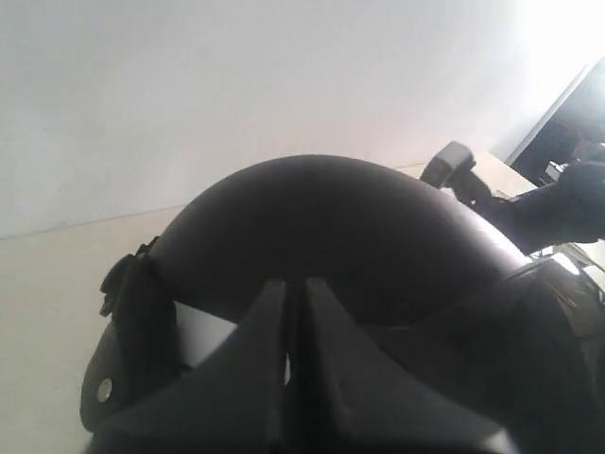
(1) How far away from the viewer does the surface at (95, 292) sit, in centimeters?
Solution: Close to 58.2 centimeters.
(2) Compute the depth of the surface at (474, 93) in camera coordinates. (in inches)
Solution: 44.1 inches or so.
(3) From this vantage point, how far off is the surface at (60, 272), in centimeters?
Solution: The depth is 58.4 centimeters.
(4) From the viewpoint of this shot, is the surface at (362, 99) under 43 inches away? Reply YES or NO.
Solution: YES.
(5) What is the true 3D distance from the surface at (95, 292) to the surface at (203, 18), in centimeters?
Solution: Estimated: 35.4 centimeters.
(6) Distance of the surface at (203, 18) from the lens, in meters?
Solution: The surface at (203, 18) sits about 0.518 meters away.
